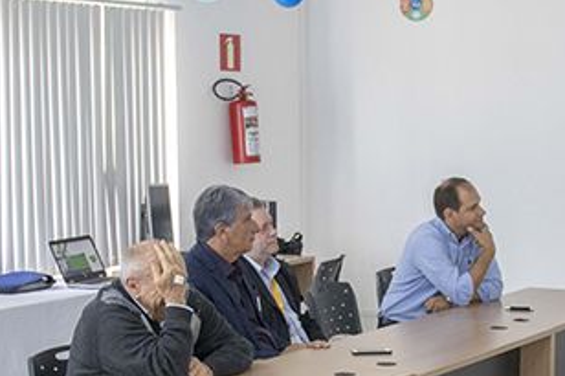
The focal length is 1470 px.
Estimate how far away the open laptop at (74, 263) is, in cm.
778.5
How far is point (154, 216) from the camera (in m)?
8.59
